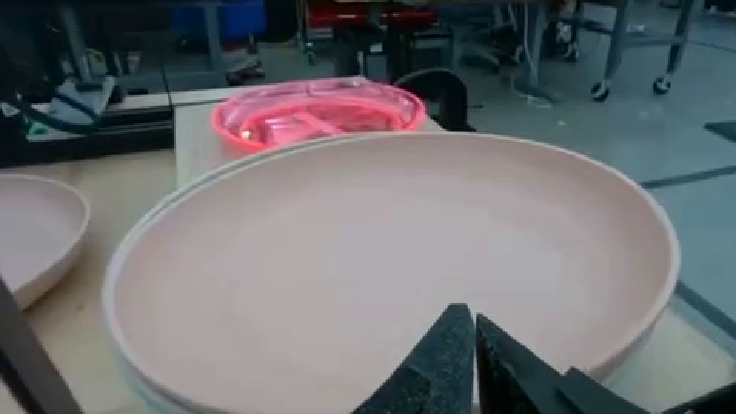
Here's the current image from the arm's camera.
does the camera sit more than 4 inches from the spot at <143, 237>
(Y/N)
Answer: Y.
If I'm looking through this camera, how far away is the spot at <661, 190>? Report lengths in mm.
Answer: 2121 millimeters, roughly.
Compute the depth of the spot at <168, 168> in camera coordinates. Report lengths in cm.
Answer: It's roughly 44.1 centimeters from the lens.
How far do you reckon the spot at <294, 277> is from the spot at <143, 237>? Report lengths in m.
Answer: About 0.059 meters apart.
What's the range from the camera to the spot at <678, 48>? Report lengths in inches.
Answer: 129.5 inches, roughly.
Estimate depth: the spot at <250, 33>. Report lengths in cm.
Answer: I'd say 344.2 centimeters.
